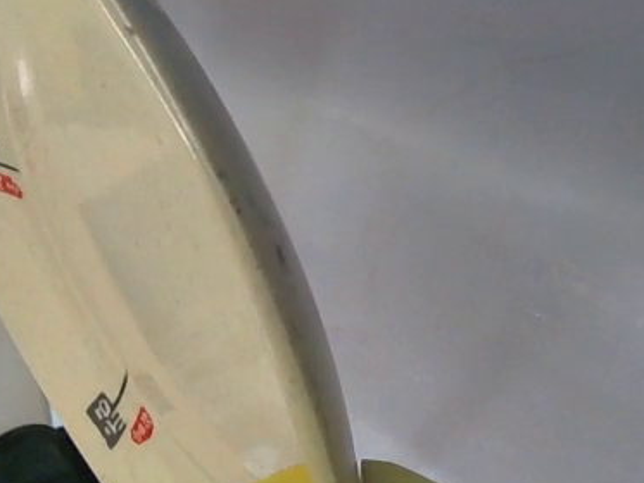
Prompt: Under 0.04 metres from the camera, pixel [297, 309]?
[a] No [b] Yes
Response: [a]

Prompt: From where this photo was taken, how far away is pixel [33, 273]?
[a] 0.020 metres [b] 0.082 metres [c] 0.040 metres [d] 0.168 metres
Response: [d]

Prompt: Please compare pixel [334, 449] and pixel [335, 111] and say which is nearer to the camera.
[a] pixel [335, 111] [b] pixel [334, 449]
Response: [b]

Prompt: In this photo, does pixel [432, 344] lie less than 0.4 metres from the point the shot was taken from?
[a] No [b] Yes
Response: [b]

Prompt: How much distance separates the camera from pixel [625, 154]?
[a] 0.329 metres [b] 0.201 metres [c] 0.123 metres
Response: [b]

